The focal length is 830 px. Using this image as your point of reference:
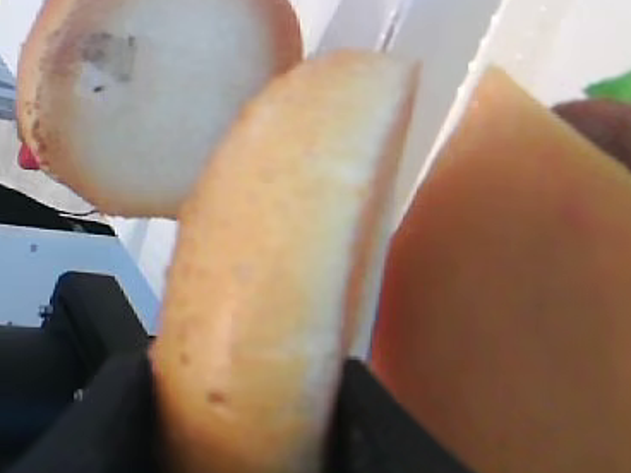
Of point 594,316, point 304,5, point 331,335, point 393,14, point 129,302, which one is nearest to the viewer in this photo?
point 331,335

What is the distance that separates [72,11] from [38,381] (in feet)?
0.686

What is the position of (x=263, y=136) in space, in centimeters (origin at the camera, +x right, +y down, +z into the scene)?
(-0.7, -1.3, 10.7)

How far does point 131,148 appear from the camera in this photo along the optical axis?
25.8 cm

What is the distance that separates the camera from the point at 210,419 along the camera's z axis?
0.096 meters

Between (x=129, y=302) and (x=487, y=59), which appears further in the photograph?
(x=129, y=302)

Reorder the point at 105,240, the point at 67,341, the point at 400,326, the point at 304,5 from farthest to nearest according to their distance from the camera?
the point at 105,240, the point at 67,341, the point at 304,5, the point at 400,326

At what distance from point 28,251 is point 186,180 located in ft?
2.198

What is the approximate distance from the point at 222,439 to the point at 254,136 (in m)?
0.038

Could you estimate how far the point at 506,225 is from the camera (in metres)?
0.156

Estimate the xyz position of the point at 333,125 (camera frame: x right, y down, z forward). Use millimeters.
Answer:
(2, -14, 105)

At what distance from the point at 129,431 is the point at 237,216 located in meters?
0.028

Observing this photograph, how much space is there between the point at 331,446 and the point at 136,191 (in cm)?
17.9

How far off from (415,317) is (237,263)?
0.078 meters

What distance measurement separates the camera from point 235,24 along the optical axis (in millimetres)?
258

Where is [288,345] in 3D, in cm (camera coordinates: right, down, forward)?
(-0.3, 1.2, 9.4)

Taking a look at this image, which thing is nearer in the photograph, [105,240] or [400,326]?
[400,326]

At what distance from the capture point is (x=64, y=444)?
0.089 m

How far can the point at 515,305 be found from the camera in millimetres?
152

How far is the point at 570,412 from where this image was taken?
0.143 metres

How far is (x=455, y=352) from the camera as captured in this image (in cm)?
16.1

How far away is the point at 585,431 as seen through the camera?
14.1 centimetres

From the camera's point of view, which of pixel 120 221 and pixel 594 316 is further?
pixel 120 221
